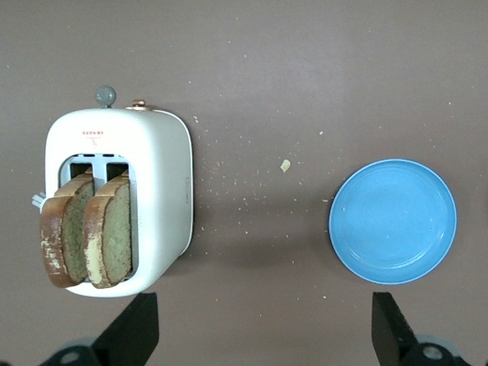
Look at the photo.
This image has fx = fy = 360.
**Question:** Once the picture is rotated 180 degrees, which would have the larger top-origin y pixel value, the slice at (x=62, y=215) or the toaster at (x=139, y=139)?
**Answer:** The toaster

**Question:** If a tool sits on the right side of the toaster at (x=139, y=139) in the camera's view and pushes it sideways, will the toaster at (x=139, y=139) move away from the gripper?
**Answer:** Yes

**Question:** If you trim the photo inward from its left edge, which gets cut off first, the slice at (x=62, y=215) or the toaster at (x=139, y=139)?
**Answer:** The slice

